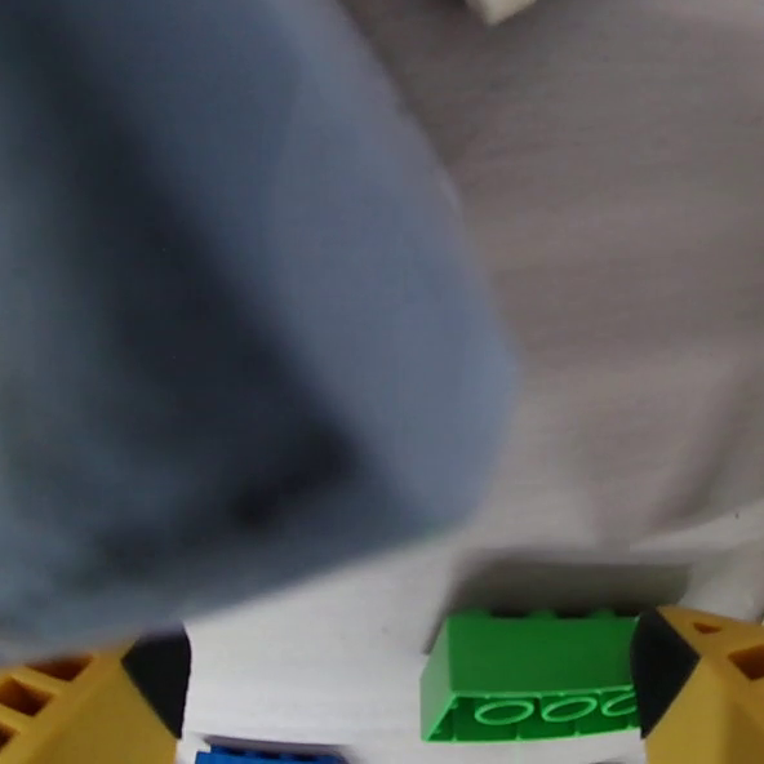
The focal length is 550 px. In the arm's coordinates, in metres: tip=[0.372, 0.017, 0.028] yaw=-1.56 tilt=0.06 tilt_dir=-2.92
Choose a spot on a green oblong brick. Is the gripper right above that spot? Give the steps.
Green oblong brick: at (525, 688)
Spot straight below the gripper: (428, 589)
Offset right in the picture ≈ 0.018 m
Offset up in the picture ≈ -0.008 m
Picture right, in the arm's axes = (cos(yaw), sin(yaw)) = (cos(-1.56), sin(-1.56)) = (0.011, -1.000)
Picture up, in the arm's axes = (-sin(yaw), cos(yaw)) = (1.000, 0.011)
Move = offset right × picture right + offset up × picture up = 0.018 × (0.011, -1.000) + (-0.008) × (1.000, 0.011) = (-0.008, -0.018) m
Goal = tip + move = (0.372, 0.017) + (-0.008, -0.018) = (0.364, -0.001) m
Length of the move = √((-0.008)² + (-0.018)²) = 0.01970 m
Lined up (within 0.02 m)? 0.01970 < 0.02, so yes
